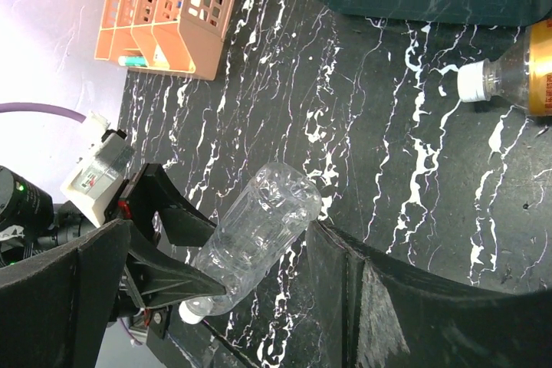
> In a straight line, how far is the bottle at pixel 271,212 from the fingertips?
roughly 0.13 m
